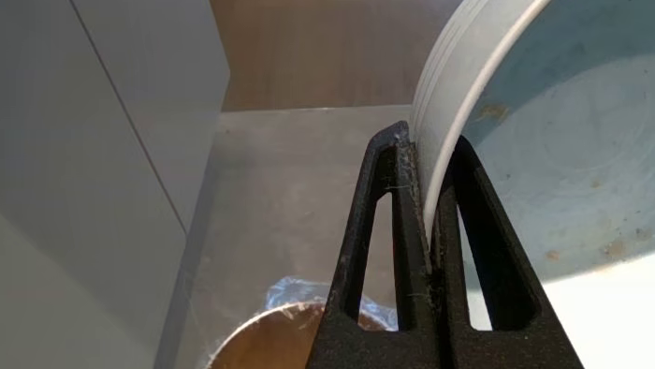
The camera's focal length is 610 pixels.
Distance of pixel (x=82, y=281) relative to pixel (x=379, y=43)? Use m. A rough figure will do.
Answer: 0.76 m
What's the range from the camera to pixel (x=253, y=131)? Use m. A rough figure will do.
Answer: 0.99 m
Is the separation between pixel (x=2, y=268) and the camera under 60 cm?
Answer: yes
